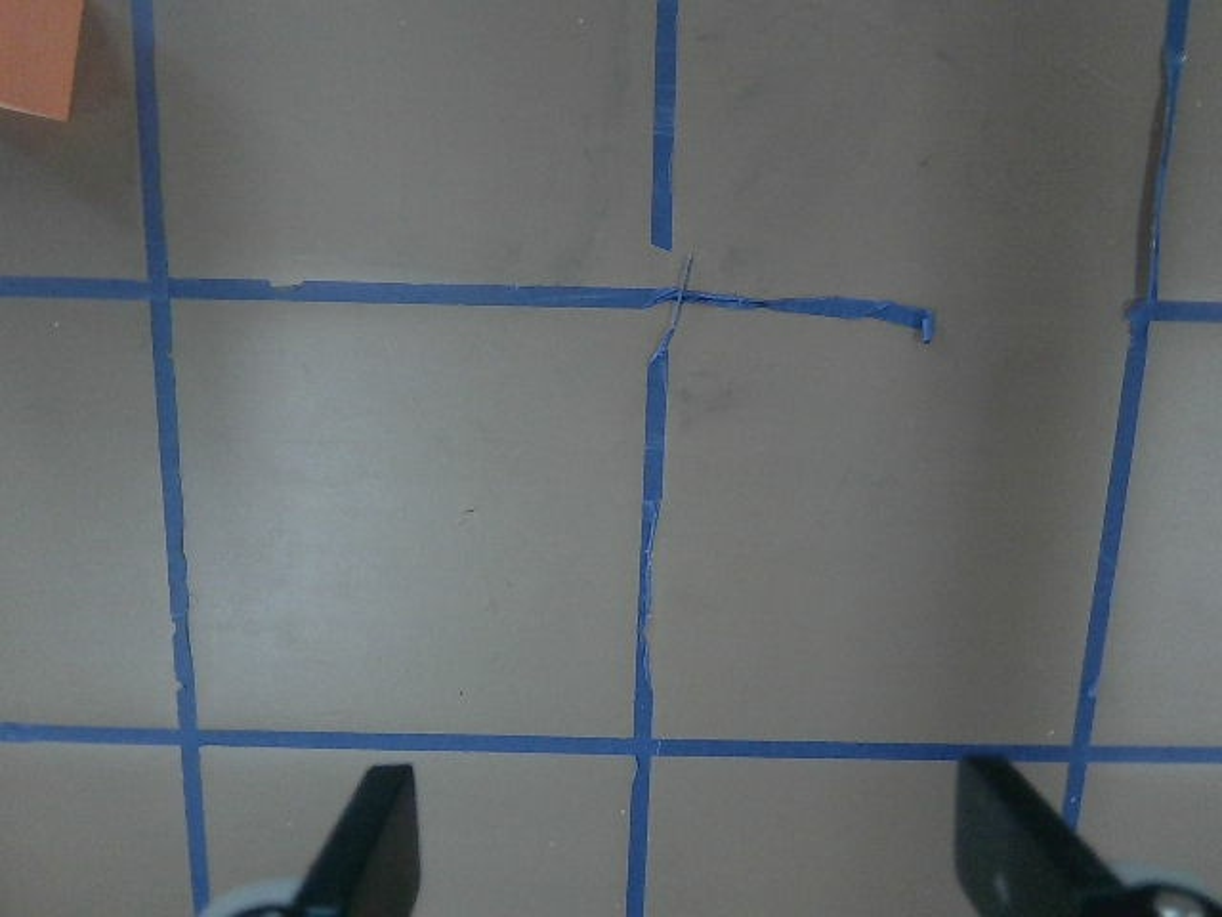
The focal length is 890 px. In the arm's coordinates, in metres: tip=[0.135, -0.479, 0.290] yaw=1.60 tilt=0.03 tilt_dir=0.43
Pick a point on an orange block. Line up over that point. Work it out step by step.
Orange block: pixel (41, 29)
Spot straight below the gripper: (637, 501)
Gap right in the image ≈ -0.256 m
Gap up in the image ≈ 0.222 m
Image right, in the arm's axes = (cos(yaw), sin(yaw)) = (cos(1.60), sin(1.60)) = (-0.029, 1.000)
Image up, in the arm's axes = (-sin(yaw), cos(yaw)) = (-1.000, -0.029)
Move = gap right · image right + gap up · image up = -0.256 · (-0.029, 1.000) + 0.222 · (-1.000, -0.029) = (-0.215, -0.262) m
Target = tip + move = (0.135, -0.479) + (-0.215, -0.262) = (-0.080, -0.741) m
Length of the move = √((-0.215)² + (-0.262)²) = 0.339 m
Lined up already (within 0.02 m)? 0.339 ≥ 0.02, so no
